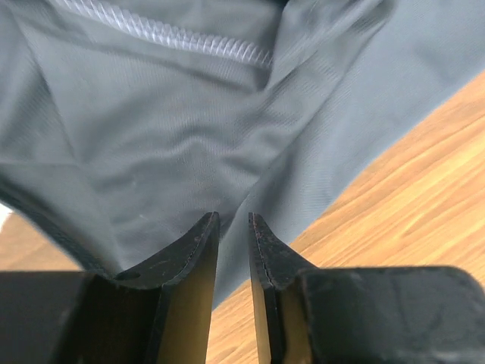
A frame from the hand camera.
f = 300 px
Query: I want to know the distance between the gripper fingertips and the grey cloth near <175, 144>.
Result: approx. 48 millimetres
